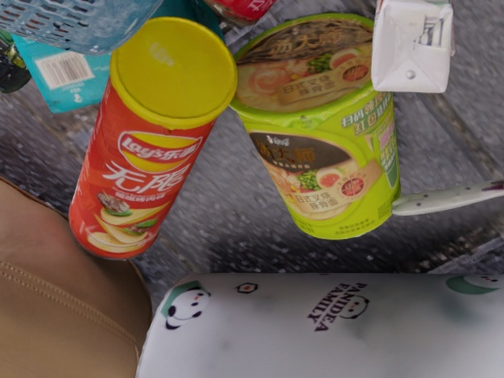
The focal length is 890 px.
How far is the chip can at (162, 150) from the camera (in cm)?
58.2
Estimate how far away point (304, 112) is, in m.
0.53
